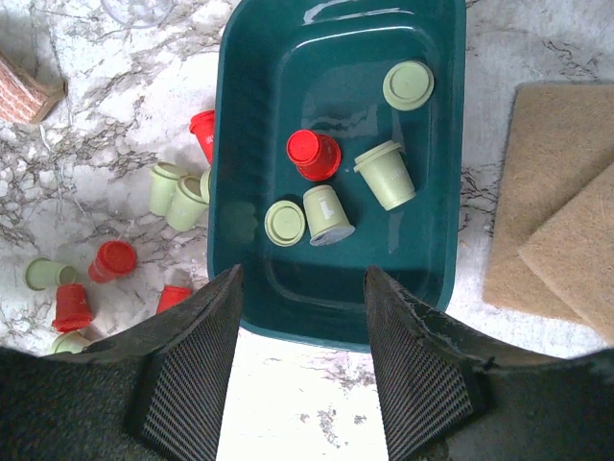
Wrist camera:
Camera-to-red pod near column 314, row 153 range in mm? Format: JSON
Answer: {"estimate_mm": 260}
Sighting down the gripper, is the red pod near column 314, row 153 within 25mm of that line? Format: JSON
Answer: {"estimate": false}
